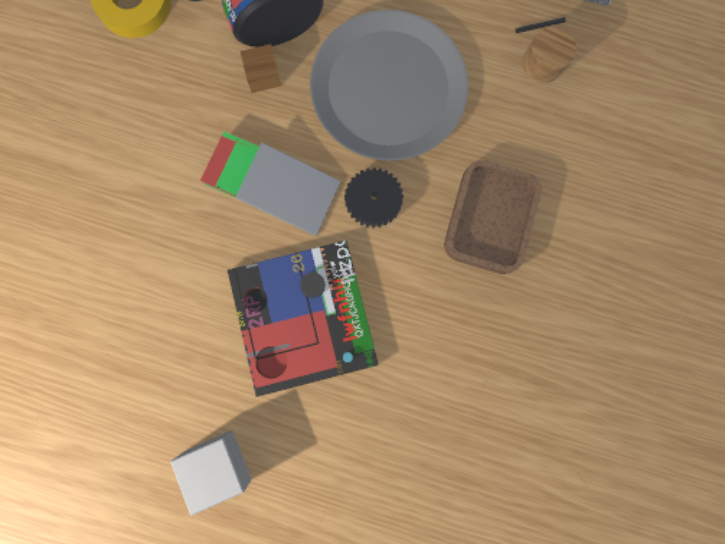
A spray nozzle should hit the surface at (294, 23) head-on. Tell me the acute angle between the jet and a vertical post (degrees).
90°

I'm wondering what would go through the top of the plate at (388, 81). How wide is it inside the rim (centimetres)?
14.4 cm

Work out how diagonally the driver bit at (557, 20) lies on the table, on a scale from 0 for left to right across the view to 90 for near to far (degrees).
14°

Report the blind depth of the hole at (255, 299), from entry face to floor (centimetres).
1.1 cm

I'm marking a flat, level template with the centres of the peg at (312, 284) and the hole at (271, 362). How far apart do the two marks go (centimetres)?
7.5 cm

